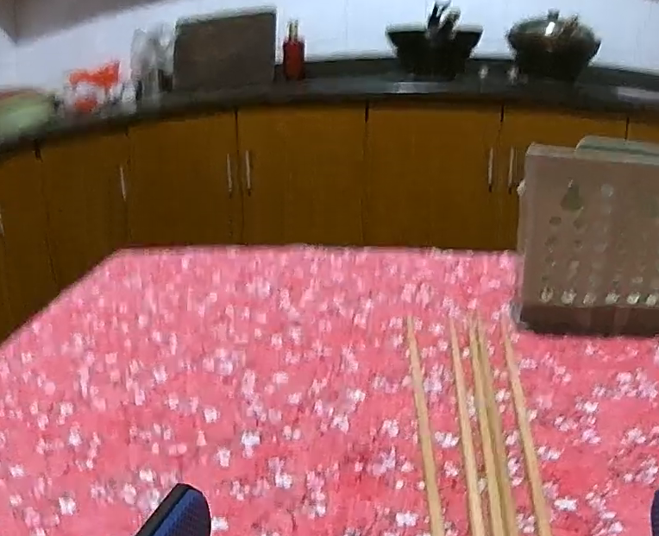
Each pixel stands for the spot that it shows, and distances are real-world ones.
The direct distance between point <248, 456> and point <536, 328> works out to 24.0 cm.
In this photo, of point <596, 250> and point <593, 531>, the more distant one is point <596, 250>.
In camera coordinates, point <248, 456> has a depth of 28.4 cm.
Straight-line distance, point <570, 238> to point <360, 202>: 121.8 cm.
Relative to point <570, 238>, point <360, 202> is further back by 120.4 cm.
